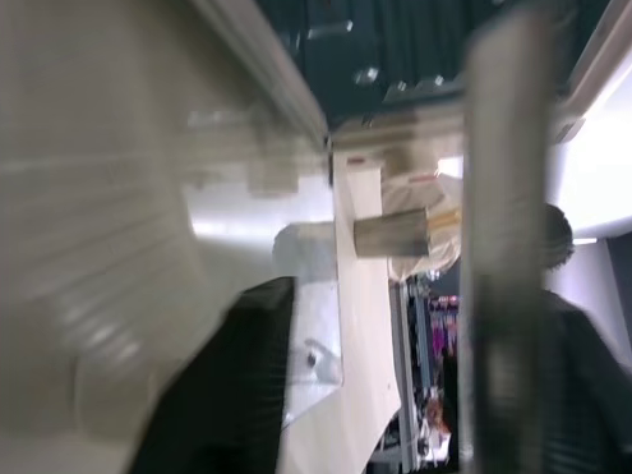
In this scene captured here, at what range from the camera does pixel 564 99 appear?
303 millimetres

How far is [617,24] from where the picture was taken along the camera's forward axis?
0.262 m

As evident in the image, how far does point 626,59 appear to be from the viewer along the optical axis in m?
0.280

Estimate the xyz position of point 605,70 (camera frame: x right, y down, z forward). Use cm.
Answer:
(17.6, -10.1, 29.6)

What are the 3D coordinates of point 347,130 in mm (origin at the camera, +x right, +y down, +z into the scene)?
(22, -71, 341)

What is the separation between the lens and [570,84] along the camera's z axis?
306 mm

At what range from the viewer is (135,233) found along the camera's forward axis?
0.163 m

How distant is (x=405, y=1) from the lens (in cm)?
33.0

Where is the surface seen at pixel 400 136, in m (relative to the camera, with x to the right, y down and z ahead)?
(0.057, -0.068, 0.339)

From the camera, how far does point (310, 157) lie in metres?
0.346

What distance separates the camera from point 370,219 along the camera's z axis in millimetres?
560

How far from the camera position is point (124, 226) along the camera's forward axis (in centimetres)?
15.8
